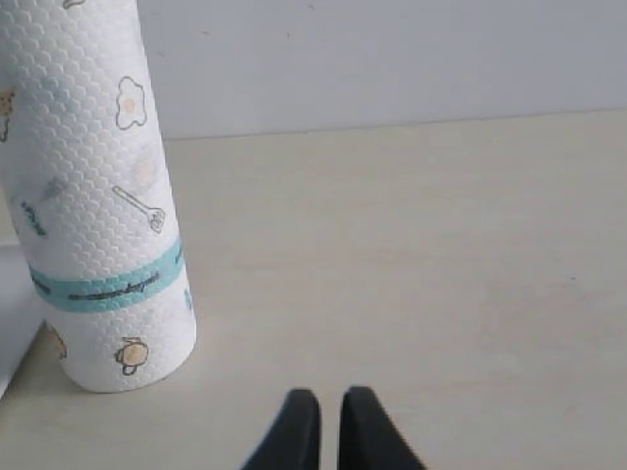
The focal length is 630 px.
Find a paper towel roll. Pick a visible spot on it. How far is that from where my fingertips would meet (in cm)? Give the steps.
Where the fingertips would meet: at (331, 432), depth ≈ 12.0 cm
Paper towel roll: at (48, 51), depth ≈ 27.0 cm
Forward = object depth - fingertip depth = 27.0 - 12.0 = 15.0 cm
Right of the fingertips ≈ -12.0 cm
Down from the fingertips ≈ -12.1 cm
Total distance = √(forward² + right² + down²) = √(15.0² + (-12.0)² + (-12.1)²) = 22.7 cm
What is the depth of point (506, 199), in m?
0.53
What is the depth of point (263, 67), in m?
0.64
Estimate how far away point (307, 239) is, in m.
0.50
